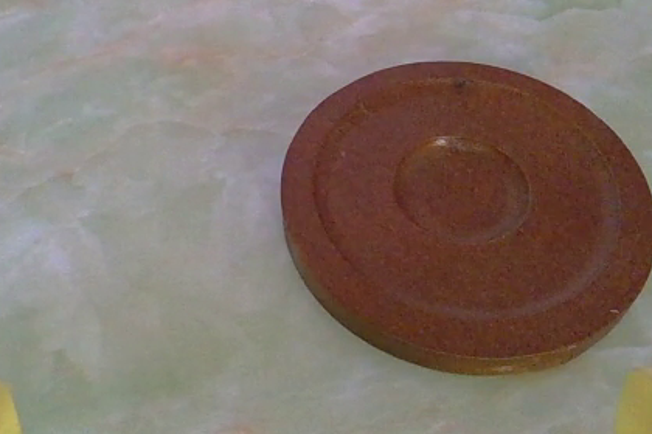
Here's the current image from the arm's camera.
lateral correction for the brown wooden coaster at (x=471, y=211): right
camera-to-brown wooden coaster at (x=471, y=211) distance (centimeters): 18.2
